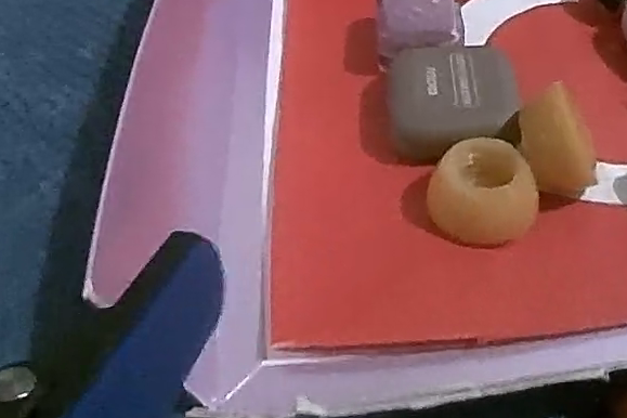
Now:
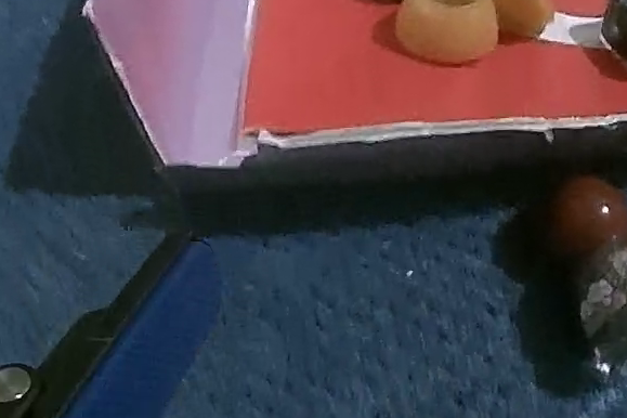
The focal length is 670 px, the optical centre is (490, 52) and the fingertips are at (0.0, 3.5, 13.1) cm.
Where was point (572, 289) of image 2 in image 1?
out of view
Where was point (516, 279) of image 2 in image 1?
out of view
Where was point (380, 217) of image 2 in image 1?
out of view
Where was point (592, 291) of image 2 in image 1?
out of view
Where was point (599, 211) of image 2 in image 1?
out of view
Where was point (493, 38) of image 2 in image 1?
[533, 211]
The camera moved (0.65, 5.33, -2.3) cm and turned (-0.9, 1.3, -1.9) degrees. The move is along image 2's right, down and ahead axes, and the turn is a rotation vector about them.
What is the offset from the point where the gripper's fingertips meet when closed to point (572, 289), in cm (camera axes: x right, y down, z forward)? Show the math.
Same point in image 1: out of view, so can't triangulate
Estimated depth ≈ 16.3 cm
Right of the camera ≈ 2.1 cm
Down from the camera ≈ 6.1 cm
Offset = (right, down, depth) − fingertips = (2.1, 6.1, 16.3) − (0.0, 3.5, 13.1) = (2.1, 2.6, 3.2) cm
Between the fingers? no
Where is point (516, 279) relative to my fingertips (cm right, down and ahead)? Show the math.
Same point in image 1: out of view, so can't triangulate
Estimated depth ≈ 17.4 cm
Right of the camera ≈ 0.7 cm
Down from the camera ≈ 6.1 cm
Offset = (right, down, depth) − fingertips = (0.7, 6.1, 17.4) − (0.0, 3.5, 13.1) = (0.7, 2.6, 4.3) cm
Between the fingers? no
